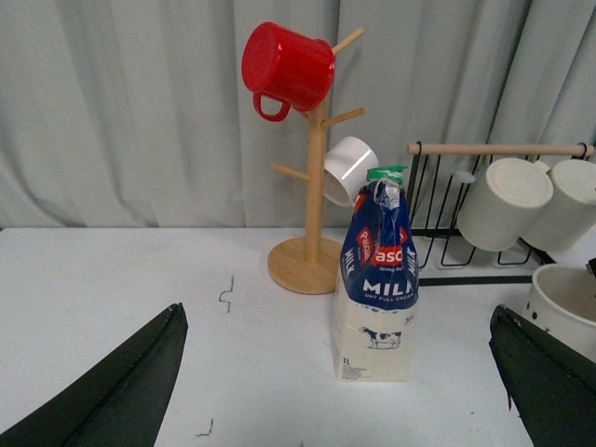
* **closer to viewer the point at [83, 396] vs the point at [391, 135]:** The point at [83, 396]
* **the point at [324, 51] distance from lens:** 36 cm
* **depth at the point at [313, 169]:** 45 cm
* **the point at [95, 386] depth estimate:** 7 cm
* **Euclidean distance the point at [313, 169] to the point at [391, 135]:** 15 cm
